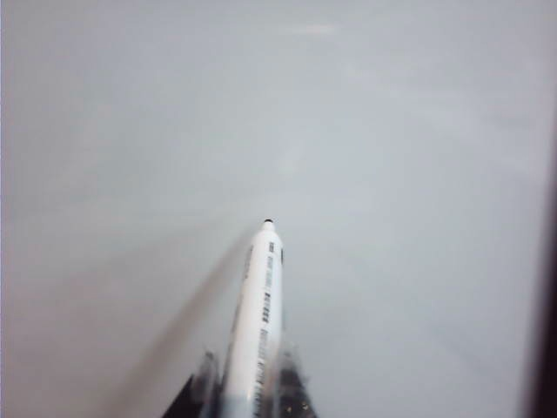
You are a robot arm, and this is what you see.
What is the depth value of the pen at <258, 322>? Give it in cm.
11.1 centimetres
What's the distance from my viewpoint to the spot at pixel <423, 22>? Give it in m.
0.183 metres
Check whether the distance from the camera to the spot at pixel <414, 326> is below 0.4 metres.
yes
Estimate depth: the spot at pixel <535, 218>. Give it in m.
0.212 metres
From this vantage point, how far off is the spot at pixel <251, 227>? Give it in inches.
8.8 inches
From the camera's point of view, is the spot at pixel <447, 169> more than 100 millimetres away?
yes
